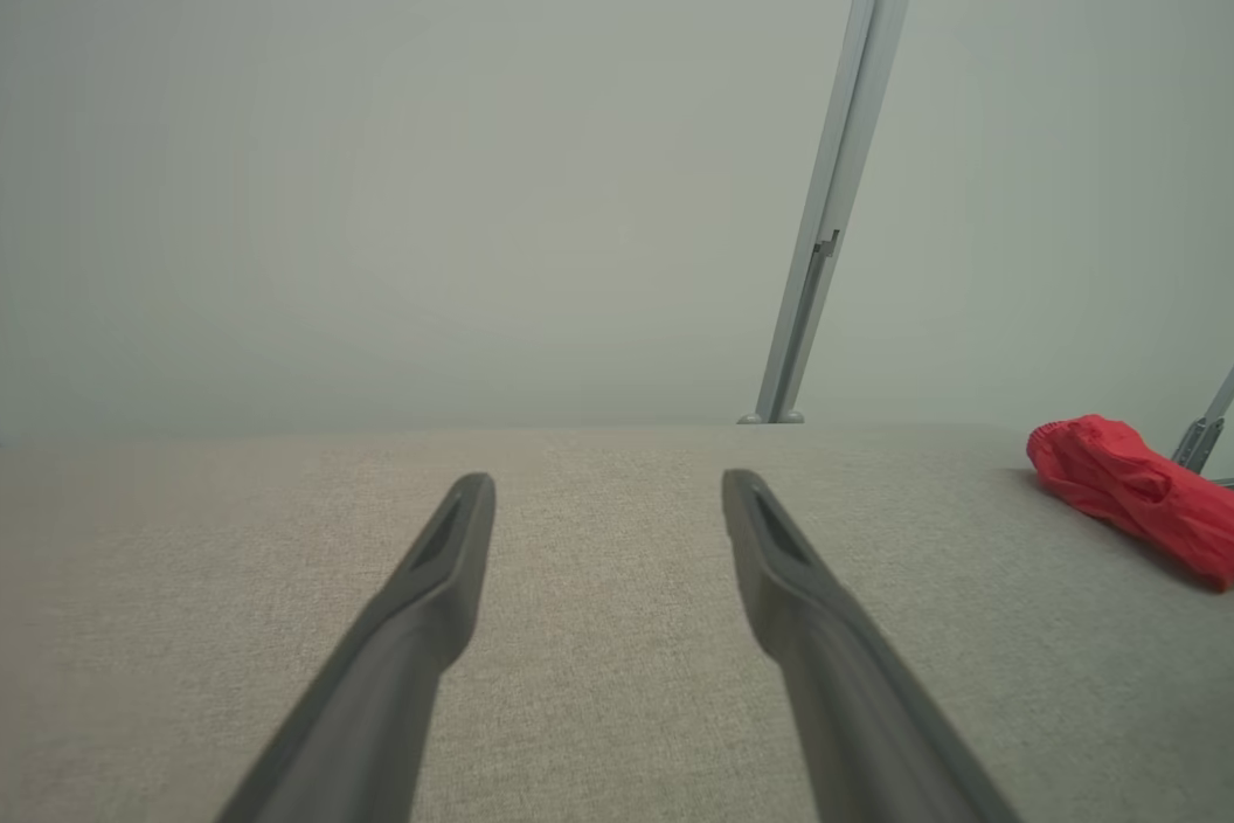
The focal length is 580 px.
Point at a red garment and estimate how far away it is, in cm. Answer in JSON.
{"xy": [1228, 533], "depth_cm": 32.9}
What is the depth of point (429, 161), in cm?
58.5
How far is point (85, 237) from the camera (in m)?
0.535
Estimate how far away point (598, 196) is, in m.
0.646
